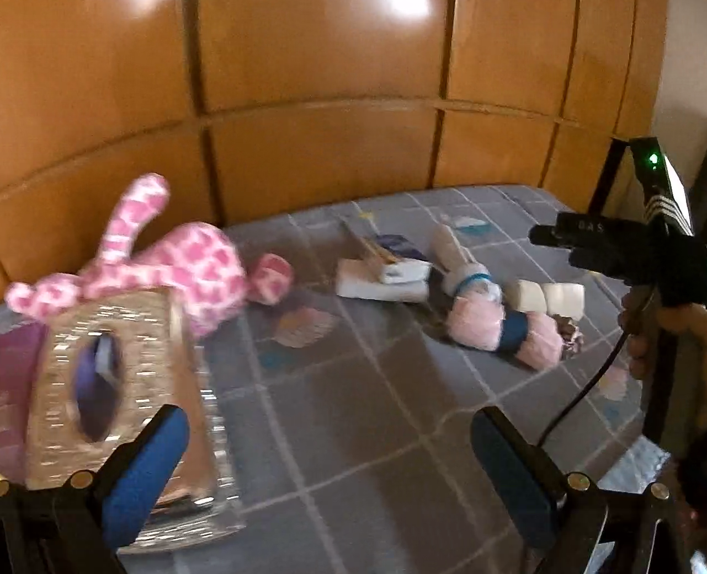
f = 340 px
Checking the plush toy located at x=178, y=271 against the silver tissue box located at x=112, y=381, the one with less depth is the silver tissue box.
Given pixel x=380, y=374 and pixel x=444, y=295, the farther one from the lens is pixel x=444, y=295.
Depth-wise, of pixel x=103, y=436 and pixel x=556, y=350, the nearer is pixel x=103, y=436.
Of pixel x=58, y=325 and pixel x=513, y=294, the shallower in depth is pixel x=58, y=325.
